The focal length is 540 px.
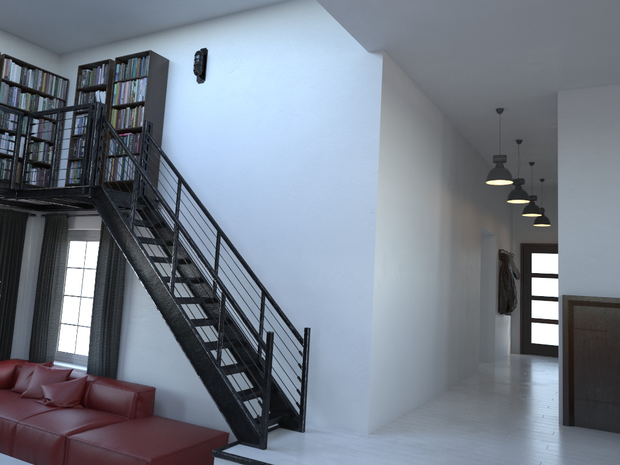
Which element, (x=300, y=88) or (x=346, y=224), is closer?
(x=346, y=224)

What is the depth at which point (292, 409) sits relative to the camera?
174 inches

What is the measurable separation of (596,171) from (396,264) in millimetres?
2210

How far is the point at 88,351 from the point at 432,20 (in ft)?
16.1

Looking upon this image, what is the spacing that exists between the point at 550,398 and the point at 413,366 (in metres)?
2.08

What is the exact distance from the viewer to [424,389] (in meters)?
5.72

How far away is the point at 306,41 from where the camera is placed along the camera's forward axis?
523 centimetres

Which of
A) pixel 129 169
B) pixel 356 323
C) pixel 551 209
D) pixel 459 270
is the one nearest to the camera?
pixel 356 323

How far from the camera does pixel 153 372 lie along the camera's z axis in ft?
18.4

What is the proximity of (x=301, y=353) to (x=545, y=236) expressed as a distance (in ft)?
25.9

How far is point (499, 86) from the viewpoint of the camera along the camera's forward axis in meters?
5.53

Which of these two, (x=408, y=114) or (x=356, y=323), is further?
(x=408, y=114)

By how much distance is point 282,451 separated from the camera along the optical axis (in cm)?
386

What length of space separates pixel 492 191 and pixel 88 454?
7277 mm

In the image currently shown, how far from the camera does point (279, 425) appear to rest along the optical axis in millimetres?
4460

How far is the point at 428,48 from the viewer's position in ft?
15.5

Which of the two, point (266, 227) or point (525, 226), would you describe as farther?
point (525, 226)

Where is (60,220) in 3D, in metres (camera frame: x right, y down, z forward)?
(-3.04, 0.11, 6.52)

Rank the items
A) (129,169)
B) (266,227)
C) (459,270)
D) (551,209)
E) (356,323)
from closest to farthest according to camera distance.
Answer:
(356,323) < (266,227) < (129,169) < (459,270) < (551,209)

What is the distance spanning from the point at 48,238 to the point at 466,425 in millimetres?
5202

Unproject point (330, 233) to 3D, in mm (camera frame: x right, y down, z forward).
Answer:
(182, 201, 4812)

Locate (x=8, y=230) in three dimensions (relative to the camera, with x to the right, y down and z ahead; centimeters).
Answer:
(-359, 24, 639)

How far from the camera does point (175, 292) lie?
5.60m
